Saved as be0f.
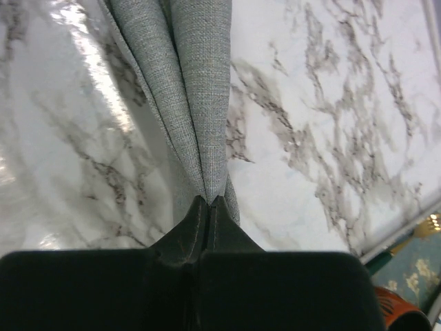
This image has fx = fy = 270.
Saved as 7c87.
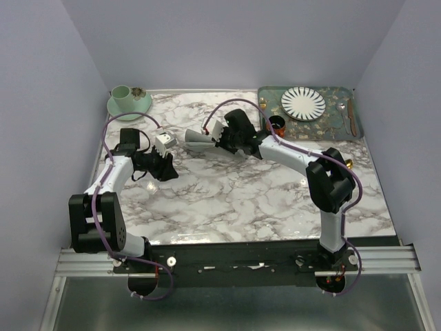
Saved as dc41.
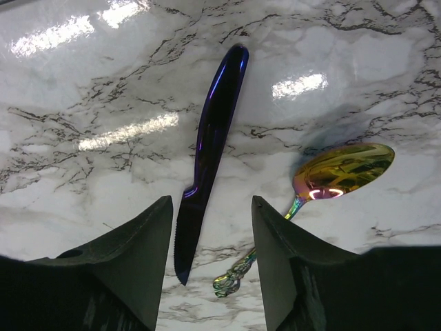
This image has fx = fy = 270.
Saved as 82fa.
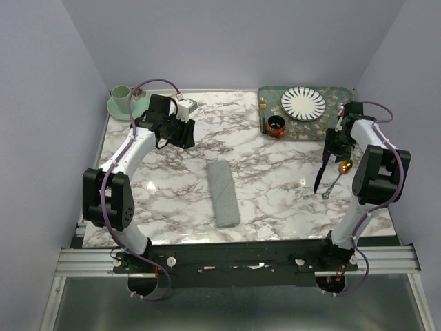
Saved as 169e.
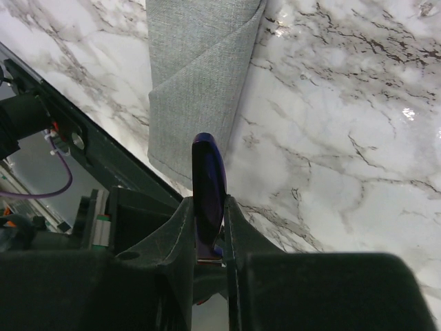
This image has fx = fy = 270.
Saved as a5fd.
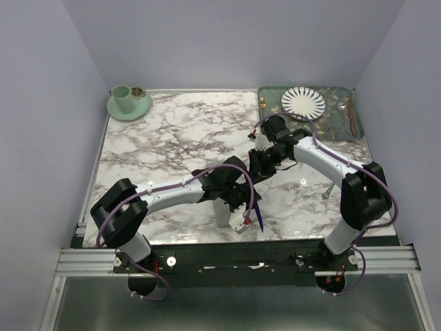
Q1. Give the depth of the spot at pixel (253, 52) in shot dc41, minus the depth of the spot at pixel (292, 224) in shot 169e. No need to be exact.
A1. -12 cm

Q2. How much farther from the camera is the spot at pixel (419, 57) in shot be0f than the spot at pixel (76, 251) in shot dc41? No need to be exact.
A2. 25 cm

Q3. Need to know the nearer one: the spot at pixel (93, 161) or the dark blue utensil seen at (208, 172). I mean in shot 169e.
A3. the dark blue utensil seen at (208, 172)

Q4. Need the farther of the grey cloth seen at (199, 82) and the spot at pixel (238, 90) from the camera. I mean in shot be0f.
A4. the spot at pixel (238, 90)

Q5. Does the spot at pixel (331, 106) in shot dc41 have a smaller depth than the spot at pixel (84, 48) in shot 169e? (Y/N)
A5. Y

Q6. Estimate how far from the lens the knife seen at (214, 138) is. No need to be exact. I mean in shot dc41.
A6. approximately 16 cm

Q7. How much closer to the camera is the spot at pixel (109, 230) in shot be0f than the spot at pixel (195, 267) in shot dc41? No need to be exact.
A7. 3 cm

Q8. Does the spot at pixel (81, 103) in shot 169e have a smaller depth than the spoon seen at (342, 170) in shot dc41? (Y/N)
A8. N

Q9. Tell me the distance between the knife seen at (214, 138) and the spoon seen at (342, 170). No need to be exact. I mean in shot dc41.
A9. approximately 8 cm

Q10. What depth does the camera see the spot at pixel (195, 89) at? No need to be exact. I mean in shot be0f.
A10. approximately 14 cm

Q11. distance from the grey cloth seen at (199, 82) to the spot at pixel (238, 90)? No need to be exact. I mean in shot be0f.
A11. approximately 11 cm

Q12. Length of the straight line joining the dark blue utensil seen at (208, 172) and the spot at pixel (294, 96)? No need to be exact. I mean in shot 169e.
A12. approximately 10 cm

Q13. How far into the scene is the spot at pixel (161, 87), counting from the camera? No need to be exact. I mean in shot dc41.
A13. approximately 15 cm

